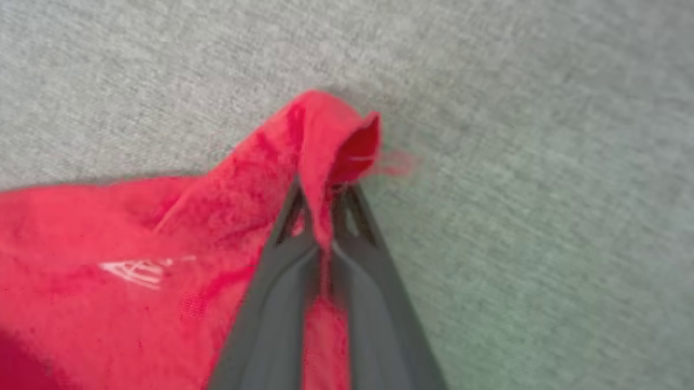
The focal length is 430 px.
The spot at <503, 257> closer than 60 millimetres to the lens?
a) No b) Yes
a) No
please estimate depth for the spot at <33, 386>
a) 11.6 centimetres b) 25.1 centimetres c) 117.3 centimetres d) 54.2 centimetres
a) 11.6 centimetres
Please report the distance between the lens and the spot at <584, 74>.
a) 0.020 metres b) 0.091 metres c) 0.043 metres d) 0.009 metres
b) 0.091 metres
